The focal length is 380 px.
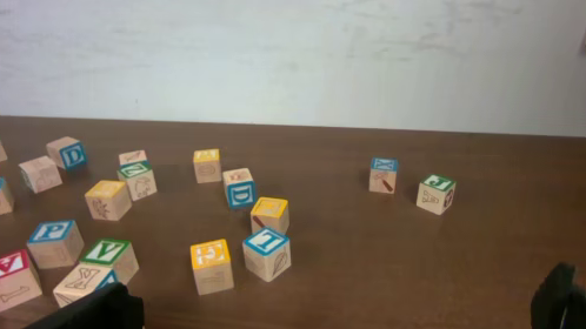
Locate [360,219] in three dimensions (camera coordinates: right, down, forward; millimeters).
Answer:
(74, 60, 413)

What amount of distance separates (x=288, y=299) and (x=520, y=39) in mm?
494

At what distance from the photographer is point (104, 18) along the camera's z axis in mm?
604

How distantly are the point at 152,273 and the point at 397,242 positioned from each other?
234 mm

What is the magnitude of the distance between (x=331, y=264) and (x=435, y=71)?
0.371m

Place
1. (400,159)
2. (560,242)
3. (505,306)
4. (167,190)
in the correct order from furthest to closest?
(400,159) > (167,190) > (560,242) > (505,306)

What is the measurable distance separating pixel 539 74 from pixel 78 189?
25.97 inches

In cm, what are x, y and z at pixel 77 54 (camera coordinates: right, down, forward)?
(-34.8, -17.8, 63.9)

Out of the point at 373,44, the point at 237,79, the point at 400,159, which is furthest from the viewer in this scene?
the point at 237,79

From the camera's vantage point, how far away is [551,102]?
568 mm

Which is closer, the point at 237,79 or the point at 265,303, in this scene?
the point at 265,303

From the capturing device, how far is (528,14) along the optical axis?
0.514 meters

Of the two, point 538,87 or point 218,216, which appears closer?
point 218,216

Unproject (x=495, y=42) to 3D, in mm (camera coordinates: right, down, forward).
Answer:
(297, -178, 539)

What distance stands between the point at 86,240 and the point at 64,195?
0.106m

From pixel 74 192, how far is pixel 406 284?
0.401 m

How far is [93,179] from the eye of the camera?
504mm

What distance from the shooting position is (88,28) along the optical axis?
616 millimetres

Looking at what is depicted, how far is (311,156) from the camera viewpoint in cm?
54.3

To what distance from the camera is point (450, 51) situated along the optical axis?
55.5cm

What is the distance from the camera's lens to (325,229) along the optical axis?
39.8 centimetres

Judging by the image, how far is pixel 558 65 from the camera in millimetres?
540

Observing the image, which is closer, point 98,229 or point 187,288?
point 187,288
